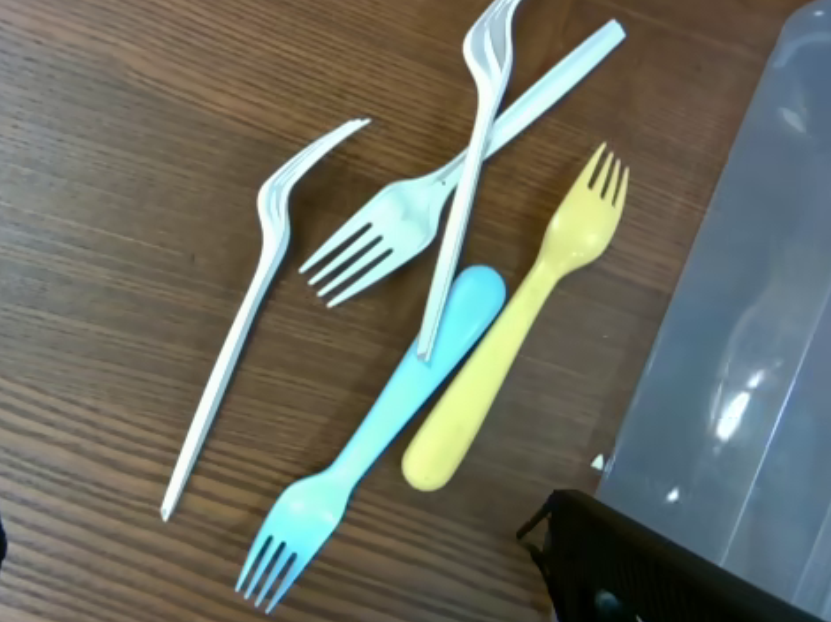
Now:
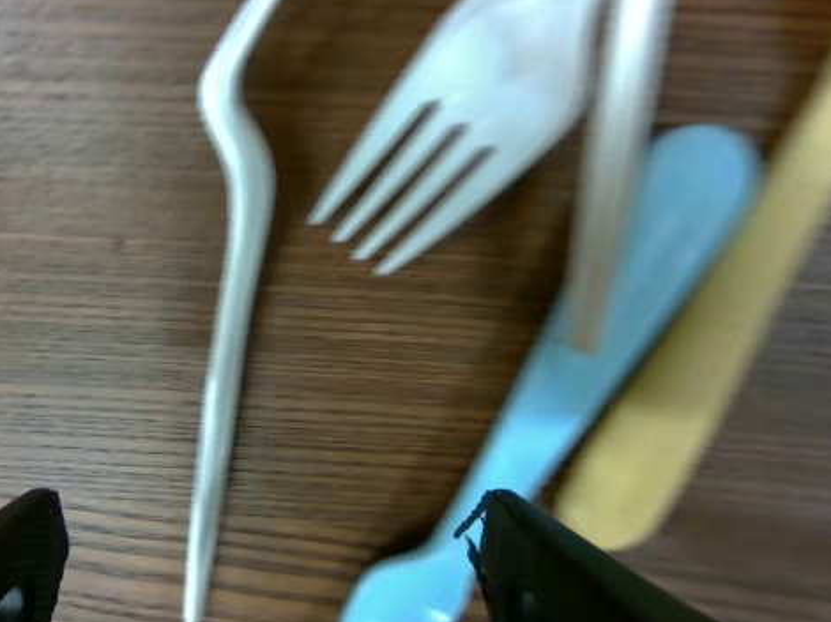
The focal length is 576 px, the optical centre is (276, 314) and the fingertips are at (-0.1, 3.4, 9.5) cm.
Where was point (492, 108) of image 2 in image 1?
[394, 231]
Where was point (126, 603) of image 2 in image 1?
[123, 494]
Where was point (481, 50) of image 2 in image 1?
[394, 206]
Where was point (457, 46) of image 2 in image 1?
[383, 202]
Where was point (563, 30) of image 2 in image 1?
[431, 209]
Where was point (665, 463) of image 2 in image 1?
[457, 439]
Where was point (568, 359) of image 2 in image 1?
[416, 370]
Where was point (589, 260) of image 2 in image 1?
[431, 320]
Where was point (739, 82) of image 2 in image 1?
[502, 253]
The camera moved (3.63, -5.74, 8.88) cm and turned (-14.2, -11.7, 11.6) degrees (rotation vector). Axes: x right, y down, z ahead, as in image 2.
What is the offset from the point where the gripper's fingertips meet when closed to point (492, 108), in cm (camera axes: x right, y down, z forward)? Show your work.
Same point in image 1: (394, 231)
Lens distortion: small
Without the rotation = (394, 231) rotated by (14.2, 11.7, -11.6) degrees = (500, 27)
Shift in y = 27 - 108 = -81 px
Pixels from centre = 27 - 314 = -287 px
Depth = (focal length * move down - pixels from centre * move ahead) / shift = (576 * (-5.74) - (-287) * 8.88) / (-81) = (-3306.24 - (-2548.56)) / (-81) = -757.68 / (-81) = 9.4 cm
Right of the camera = (x - centre x) * depth / focal length = (492 - 276) * 9.4 / 576 = 3.5 cm
Down from the camera = (y - centre y) * depth / focal length = (108 - 314) * 9.4 / 576 = -3.4 cm
From the fingertips = (right, down, depth) - fingertips = (3.5, -3.4, 9.4) - (-0.1, 3.4, 9.5) = (3.6, -6.8, -0.1) cm
Between the fingers? no
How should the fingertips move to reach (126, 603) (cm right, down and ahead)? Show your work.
Same point in image 1: (123, 494)
Lens distortion: small
Without the rotation = (123, 494) rotated by (14.2, 11.7, -11.6) degrees = (270, 357)
Shift in y = 357 - 603 = -246 px
Pixels from centre = 357 - 314 = 43 px
Depth = (focal length * move down - pixels from centre * move ahead) / shift = (576 * (-5.74) - 43 * 8.88) / (-246) = (-3306.24 - 381.84) / (-246) = -3688.08 / (-246) = 15.0 cm
Right of the camera = (x - centre x) * depth / focal length = (126 - 276) * 15.0 / 576 = -3.9 cm
Down from the camera = (y - centre y) * depth / focal length = (603 - 314) * 15.0 / 576 = 7.5 cm
From the fingertips = (right, down, depth) - fingertips = (-3.9, 7.5, 15.0) - (-0.1, 3.4, 9.5) = (-3.8, 4.1, 5.5) cm
Between the fingers? no
